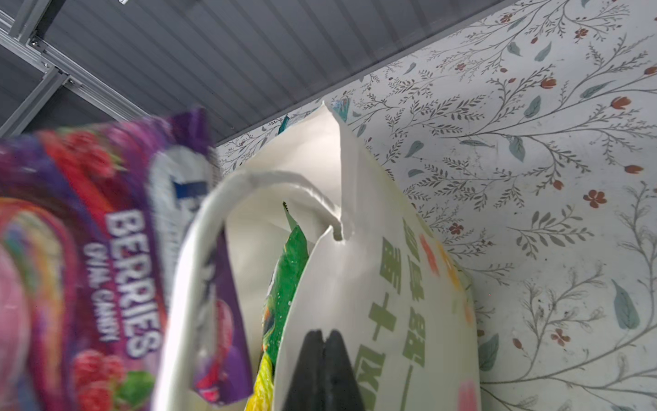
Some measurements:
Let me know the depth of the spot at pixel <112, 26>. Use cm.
~62.3cm
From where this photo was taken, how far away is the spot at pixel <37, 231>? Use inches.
~3.6in
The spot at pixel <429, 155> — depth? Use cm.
~42.7cm
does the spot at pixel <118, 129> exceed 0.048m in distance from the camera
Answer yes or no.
Yes
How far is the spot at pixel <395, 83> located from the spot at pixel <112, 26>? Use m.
~0.613m
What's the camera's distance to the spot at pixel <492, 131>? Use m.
~0.385m
